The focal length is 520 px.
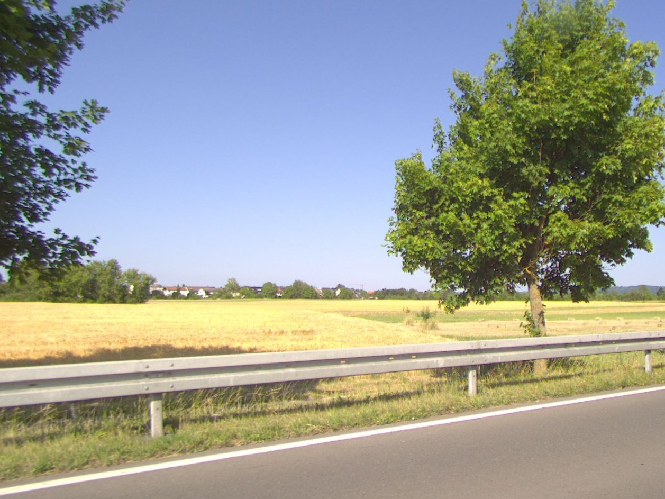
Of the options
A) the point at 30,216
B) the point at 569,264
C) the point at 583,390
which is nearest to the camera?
the point at 583,390

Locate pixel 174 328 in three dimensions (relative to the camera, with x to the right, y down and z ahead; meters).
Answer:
(-7.96, 3.88, 26.78)

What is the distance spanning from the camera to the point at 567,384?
703cm

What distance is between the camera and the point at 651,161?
11575mm

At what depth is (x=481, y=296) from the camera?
35.1ft

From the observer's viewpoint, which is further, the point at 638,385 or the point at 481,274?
the point at 481,274

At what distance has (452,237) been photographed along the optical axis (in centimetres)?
1014

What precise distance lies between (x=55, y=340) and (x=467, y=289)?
13854 mm

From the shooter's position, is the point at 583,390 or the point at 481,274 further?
the point at 481,274

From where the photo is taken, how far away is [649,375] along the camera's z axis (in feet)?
25.9

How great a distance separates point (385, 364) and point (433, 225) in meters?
5.52

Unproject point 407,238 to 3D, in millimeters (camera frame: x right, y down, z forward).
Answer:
(1512, -206, 10404)

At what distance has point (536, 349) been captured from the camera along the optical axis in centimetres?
725

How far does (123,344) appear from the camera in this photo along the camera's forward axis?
17.9 metres

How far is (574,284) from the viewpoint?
11.2 metres

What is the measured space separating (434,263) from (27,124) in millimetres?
7815

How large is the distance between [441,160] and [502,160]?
1227 mm

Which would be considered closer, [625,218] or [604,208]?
[625,218]

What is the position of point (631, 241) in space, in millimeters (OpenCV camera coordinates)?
(6541, -165, 11039)

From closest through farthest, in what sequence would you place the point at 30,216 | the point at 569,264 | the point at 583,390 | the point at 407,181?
the point at 583,390 → the point at 30,216 → the point at 407,181 → the point at 569,264

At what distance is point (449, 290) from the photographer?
11007 mm

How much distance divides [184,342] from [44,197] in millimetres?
11156

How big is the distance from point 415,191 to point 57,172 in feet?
22.8
